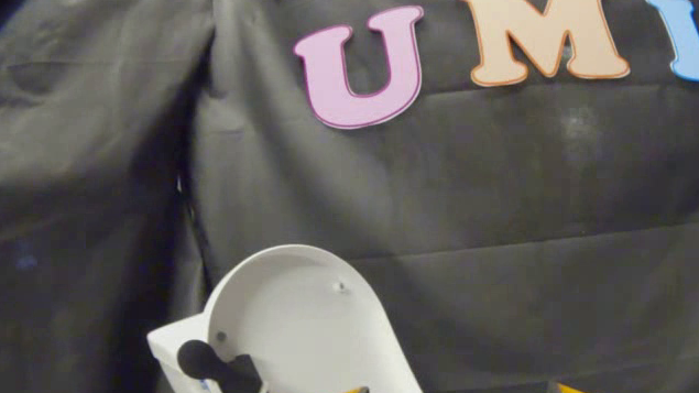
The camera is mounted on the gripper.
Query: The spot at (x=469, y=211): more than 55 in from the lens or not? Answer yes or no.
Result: No.
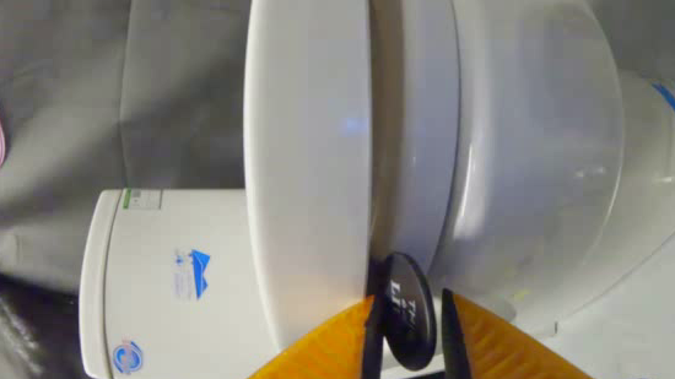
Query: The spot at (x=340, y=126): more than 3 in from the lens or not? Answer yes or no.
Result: Yes.
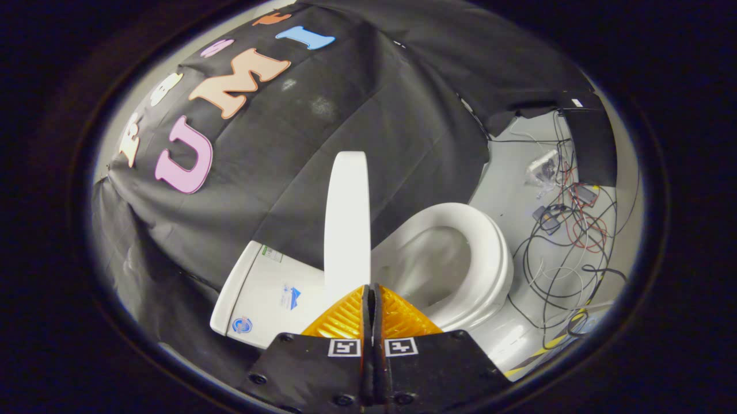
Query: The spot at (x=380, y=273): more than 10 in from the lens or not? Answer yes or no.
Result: Yes.
